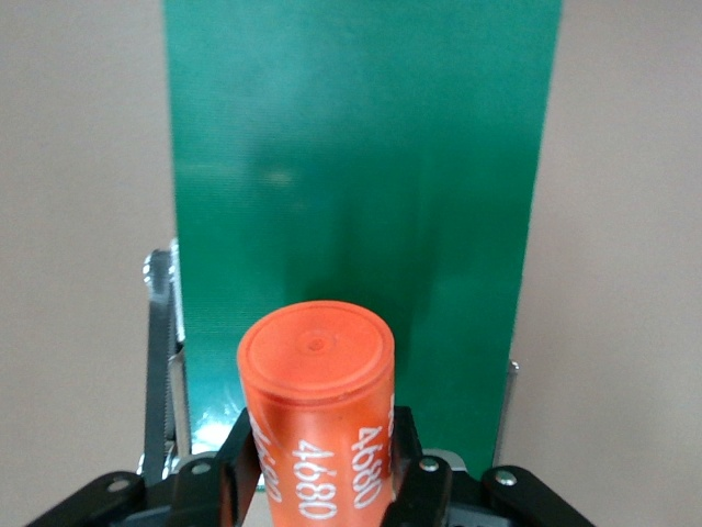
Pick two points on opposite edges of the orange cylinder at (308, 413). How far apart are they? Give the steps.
Real span: about 4.1 cm
Edges: (249, 413), (392, 413)
Span in the image = 392 - 249 = 143 px
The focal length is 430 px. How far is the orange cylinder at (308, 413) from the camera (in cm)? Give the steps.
Depth = focal length * real span / span in the image = 430 * 4.1 / 143 = 12.3 cm
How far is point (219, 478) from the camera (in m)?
0.11
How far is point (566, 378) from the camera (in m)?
0.28
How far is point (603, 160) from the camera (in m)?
0.24
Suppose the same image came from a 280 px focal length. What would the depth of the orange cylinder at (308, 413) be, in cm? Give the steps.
Depth = focal length * real span / span in the image = 280 * 4.1 / 143 = 8.0 cm
